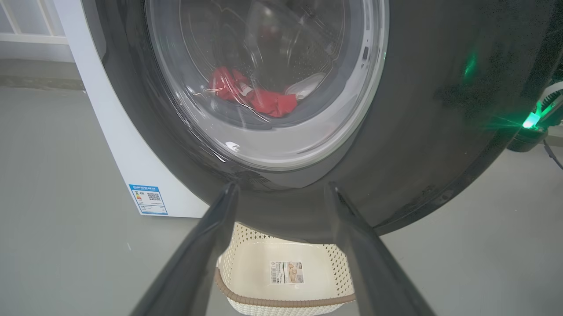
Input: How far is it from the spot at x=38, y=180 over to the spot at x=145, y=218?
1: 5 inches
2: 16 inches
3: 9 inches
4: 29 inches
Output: 2
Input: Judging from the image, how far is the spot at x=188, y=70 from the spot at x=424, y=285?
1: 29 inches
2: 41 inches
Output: 1
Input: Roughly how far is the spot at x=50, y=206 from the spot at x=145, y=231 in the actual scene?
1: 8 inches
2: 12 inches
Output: 2
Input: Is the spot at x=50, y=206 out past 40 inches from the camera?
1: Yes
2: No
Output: 2
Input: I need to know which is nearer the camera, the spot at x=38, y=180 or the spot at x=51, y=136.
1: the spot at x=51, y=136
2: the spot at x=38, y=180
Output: 2
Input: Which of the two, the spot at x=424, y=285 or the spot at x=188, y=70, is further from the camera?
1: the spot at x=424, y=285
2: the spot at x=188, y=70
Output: 1
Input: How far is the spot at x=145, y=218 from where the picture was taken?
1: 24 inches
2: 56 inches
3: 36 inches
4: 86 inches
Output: 1
